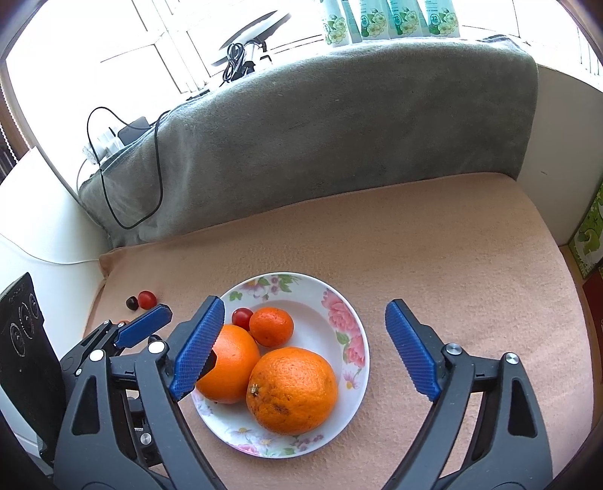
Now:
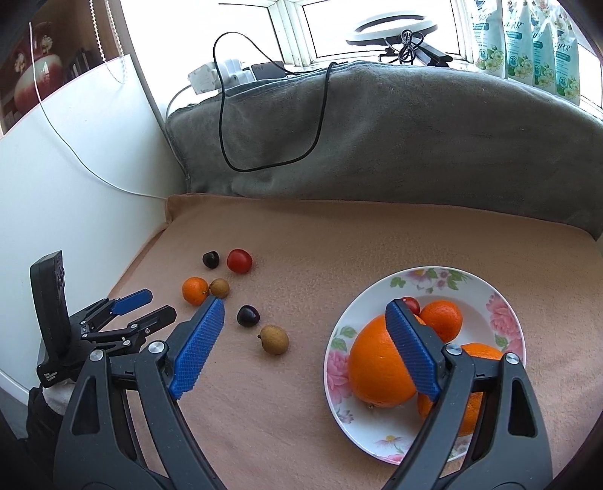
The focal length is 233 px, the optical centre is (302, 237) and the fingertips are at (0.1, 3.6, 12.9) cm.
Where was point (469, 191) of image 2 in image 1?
[312, 183]
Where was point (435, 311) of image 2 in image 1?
[254, 319]
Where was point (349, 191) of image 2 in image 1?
[207, 219]
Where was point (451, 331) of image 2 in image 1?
[275, 335]
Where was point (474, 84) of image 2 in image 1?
[265, 82]
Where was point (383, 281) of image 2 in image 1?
[224, 297]
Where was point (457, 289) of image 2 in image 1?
[290, 291]
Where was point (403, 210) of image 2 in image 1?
[258, 221]
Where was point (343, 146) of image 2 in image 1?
[183, 186]
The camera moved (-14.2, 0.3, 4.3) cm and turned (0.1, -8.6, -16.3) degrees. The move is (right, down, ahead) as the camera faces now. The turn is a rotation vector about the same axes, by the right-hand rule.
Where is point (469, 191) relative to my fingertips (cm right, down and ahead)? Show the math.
In image 1: (312, 183)
Lens distortion: too large to triangulate
Depth by eye ~ 23.8 cm
Right of the camera ~ 21.3 cm
Down from the camera ~ -5.9 cm
Offset = (right, down, depth) - fingertips = (21.3, -5.9, 23.8) - (0.1, 3.6, 12.9) = (21.2, -9.5, 10.9) cm
If I closed now, would that point be between the fingertips? no
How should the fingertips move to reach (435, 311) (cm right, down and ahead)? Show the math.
In image 1: (254, 319)
Lens distortion: too large to triangulate
Depth by eye ~ 16.1 cm
Right of the camera ~ 10.8 cm
Down from the camera ~ 6.0 cm
Offset = (right, down, depth) - fingertips = (10.8, 6.0, 16.1) - (0.1, 3.6, 12.9) = (10.7, 2.4, 3.2) cm
If I closed now, would that point be between the fingertips? no
